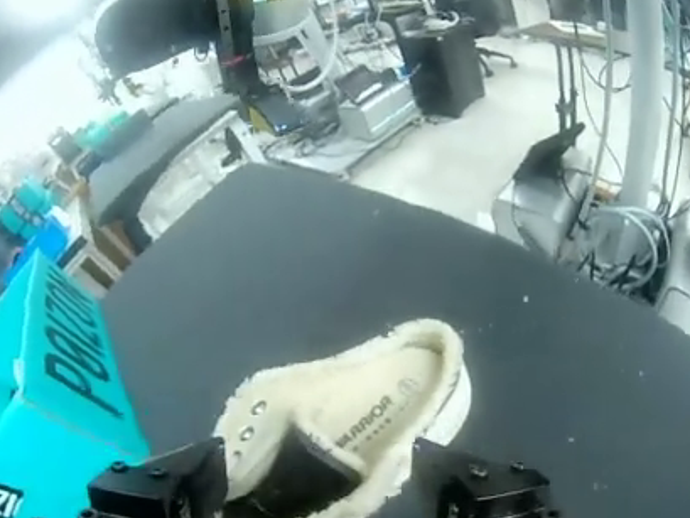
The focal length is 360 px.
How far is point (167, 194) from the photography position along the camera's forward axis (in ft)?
8.575

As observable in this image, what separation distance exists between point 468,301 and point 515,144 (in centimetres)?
173.4

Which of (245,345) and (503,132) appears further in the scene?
(503,132)

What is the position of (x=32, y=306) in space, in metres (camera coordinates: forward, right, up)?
(0.278, -0.340, -0.035)

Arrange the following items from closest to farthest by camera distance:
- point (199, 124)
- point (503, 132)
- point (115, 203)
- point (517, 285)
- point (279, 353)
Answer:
point (517, 285), point (279, 353), point (115, 203), point (199, 124), point (503, 132)

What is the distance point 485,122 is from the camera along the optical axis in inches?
75.22

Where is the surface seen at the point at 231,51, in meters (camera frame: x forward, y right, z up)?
(0.210, -0.073, 0.148)

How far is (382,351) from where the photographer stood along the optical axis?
226mm

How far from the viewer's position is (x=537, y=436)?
0.632 feet

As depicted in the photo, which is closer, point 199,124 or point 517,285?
point 517,285

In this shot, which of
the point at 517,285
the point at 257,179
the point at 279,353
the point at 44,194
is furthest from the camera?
the point at 44,194

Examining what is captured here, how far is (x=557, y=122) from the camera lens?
172.3 centimetres

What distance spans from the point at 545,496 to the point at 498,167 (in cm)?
174.4

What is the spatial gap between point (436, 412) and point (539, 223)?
0.911 metres

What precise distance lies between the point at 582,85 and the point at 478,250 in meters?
2.500

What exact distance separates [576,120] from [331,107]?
4.910 feet

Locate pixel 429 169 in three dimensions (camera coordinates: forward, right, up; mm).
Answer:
(1724, 422, 456)

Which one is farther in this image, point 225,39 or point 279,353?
point 279,353

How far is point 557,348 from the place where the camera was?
229 millimetres

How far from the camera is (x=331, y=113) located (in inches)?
84.69

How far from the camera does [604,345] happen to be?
0.215m

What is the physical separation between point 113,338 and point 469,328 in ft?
1.523

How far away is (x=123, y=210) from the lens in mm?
1001
